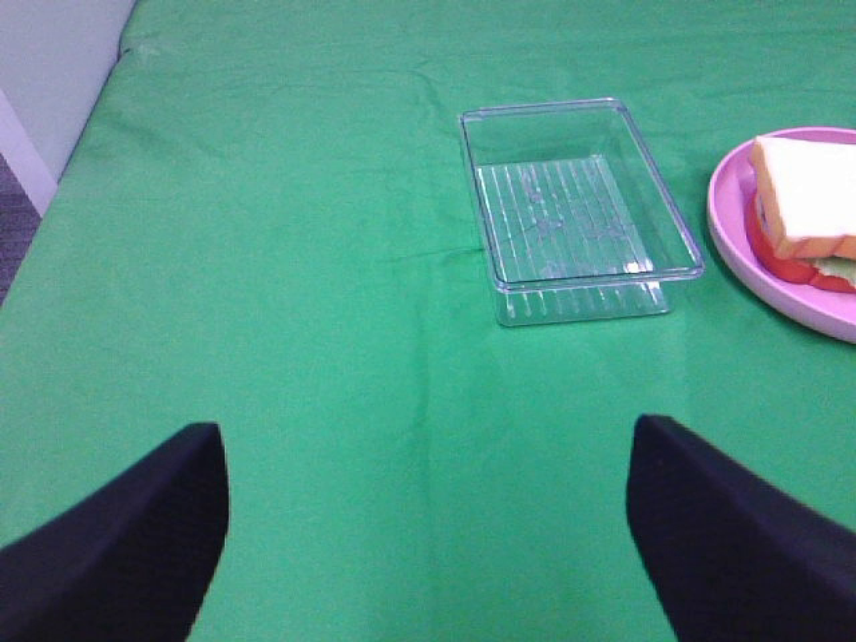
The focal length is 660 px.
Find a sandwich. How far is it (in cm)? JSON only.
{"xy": [808, 201], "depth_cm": 44.6}
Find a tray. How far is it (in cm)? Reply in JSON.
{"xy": [577, 209], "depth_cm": 52.2}
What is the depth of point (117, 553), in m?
0.08
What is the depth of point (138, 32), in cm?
71.0
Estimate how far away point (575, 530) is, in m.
0.36
